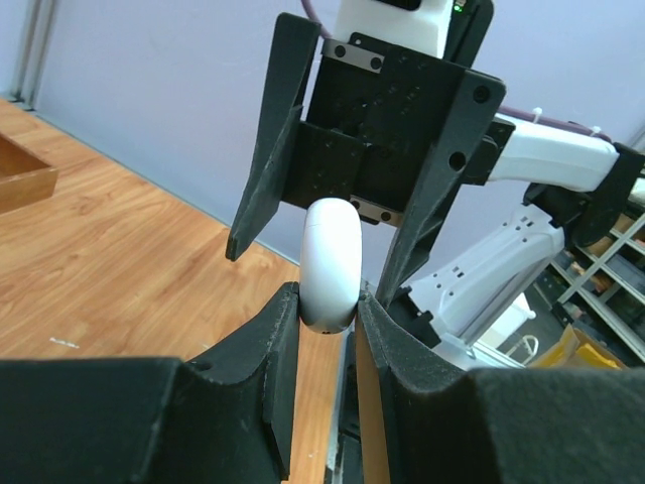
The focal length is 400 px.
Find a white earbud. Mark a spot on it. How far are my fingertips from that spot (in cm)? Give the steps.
Where the fingertips would meet: at (326, 294), depth ≈ 14.9 cm
White earbud: at (333, 251), depth ≈ 12.2 cm
Forward = object depth - fingertip depth = 12.2 - 14.9 = -2.7 cm
Right of the fingertips ≈ 0.2 cm
Down from the fingertips ≈ -1.7 cm
Total distance = sqrt(forward^2 + right^2 + down^2) = sqrt((-2.7)^2 + 0.2^2 + (-1.7)^2) = 3.2 cm
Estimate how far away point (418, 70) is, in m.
0.193
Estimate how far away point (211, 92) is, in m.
0.729
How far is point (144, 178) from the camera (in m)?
0.758
